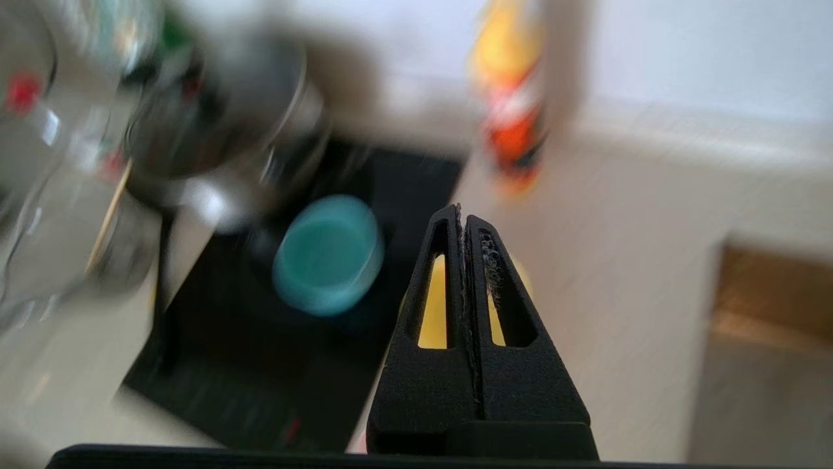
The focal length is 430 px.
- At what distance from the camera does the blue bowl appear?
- 49 centimetres
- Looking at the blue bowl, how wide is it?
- 12 centimetres
